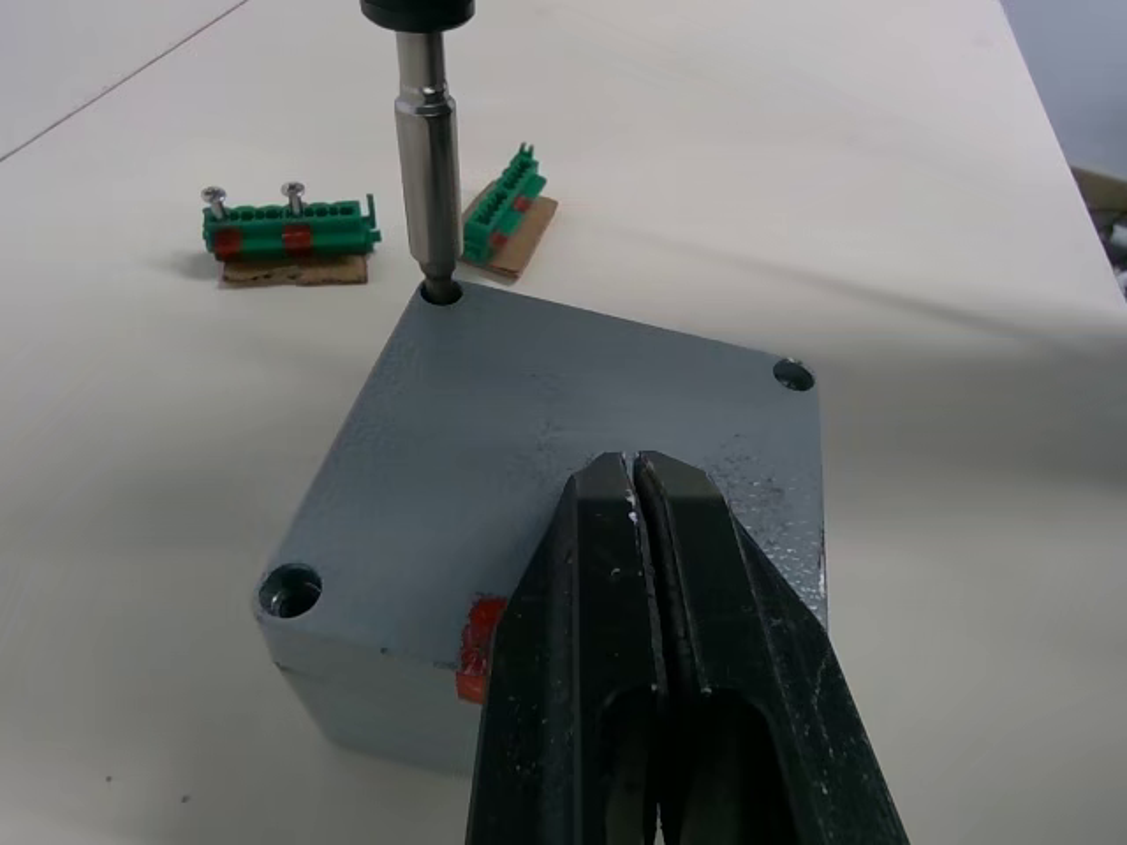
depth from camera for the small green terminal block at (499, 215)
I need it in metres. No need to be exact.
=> about 0.20 m
